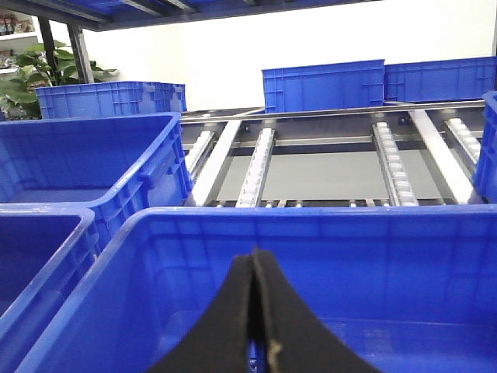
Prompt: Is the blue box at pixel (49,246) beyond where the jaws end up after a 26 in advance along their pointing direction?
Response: No

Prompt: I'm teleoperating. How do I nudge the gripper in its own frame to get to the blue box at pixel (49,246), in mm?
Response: In the end effector's own frame, reaching the blue box at pixel (49,246) takes a move of 246 mm to the left, 175 mm down and 320 mm forward.

